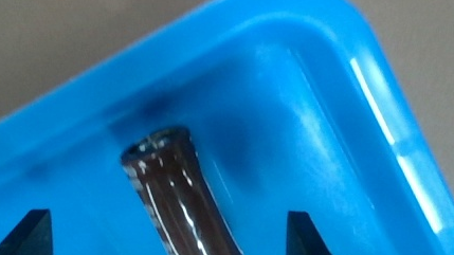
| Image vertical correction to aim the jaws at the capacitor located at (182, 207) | Up. |
